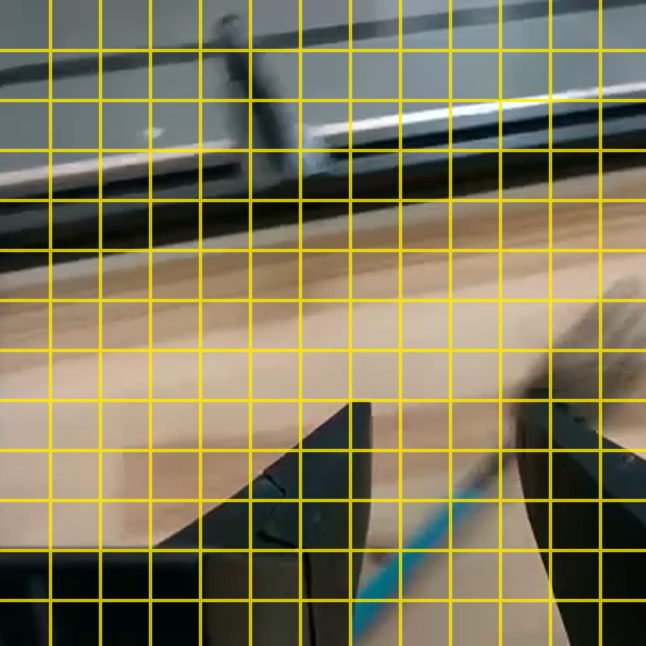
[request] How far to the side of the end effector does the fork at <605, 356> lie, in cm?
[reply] right 5.4cm
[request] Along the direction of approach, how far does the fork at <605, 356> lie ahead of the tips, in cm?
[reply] 7.1cm
